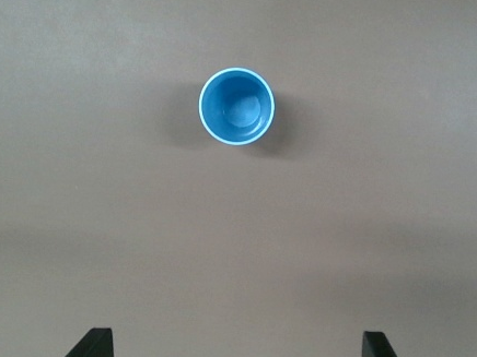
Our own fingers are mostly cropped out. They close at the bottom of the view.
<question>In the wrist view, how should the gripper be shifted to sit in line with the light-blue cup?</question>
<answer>Left by 0.026 metres; up by 0.123 metres</answer>
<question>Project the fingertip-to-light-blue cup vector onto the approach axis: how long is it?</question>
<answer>0.372 metres</answer>
